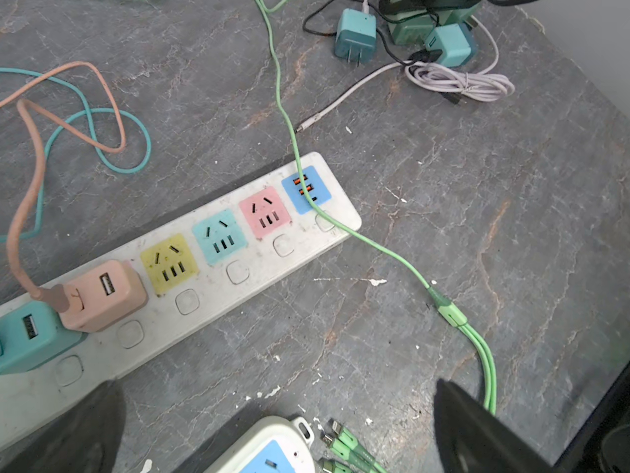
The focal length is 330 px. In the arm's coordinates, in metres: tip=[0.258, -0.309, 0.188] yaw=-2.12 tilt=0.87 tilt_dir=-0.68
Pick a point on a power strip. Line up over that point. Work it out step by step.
Power strip: pixel (8, 404)
Spot straight below the gripper: (239, 370)
Offset right in the image ≈ -0.147 m
Offset up in the image ≈ -0.015 m
Image right, in the arm's axes = (cos(yaw), sin(yaw)) = (cos(-2.12), sin(-2.12)) = (-0.522, -0.853)
Image up, in the arm's axes = (-sin(yaw), cos(yaw)) = (0.853, -0.522)
Move = offset right × image right + offset up × image up = -0.147 × (-0.522, -0.853) + (-0.015) × (0.853, -0.522) = (0.064, 0.133) m
New position = tip + move = (0.258, -0.309) + (0.064, 0.133) = (0.322, -0.176) m
Length of the move = √(0.064² + 0.133²) = 0.148 m
Lined up before the move (within 0.02 m)? 0.148 ≥ 0.02, so no
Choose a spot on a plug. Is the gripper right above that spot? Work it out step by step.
Plug: pixel (108, 292)
Spot straight below the gripper: (239, 370)
Offset right in the image ≈ -0.084 m
Offset up in the image ≈ 0.044 m
Image right, in the arm's axes = (cos(yaw), sin(yaw)) = (cos(-2.12), sin(-2.12)) = (-0.522, -0.853)
Image up, in the arm's axes = (-sin(yaw), cos(yaw)) = (0.853, -0.522)
Move = offset right × image right + offset up × image up = -0.084 × (-0.522, -0.853) + 0.044 × (0.853, -0.522) = (0.081, 0.049) m
New position = tip + move = (0.258, -0.309) + (0.081, 0.049) = (0.339, -0.260) m
Length of the move = √(0.081² + 0.049²) = 0.095 m
Lined up (within 0.02 m)? 0.095 ≥ 0.02, so no
